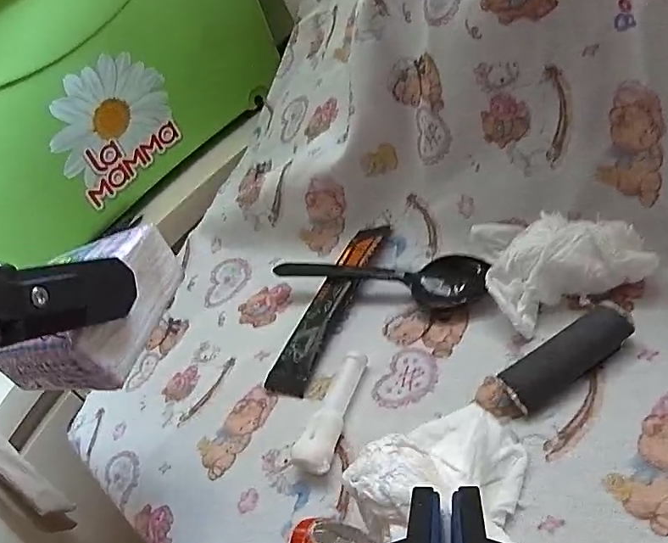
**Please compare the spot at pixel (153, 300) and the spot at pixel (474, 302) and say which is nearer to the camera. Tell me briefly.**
The spot at pixel (153, 300), by the look of it.

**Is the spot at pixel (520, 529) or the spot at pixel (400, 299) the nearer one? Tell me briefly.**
Should be the spot at pixel (520, 529).

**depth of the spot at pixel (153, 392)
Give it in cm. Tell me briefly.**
The depth is 26.7 centimeters.

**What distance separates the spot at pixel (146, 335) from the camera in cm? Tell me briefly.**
Roughly 16.2 centimeters.

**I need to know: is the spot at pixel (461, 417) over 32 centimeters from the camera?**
No.

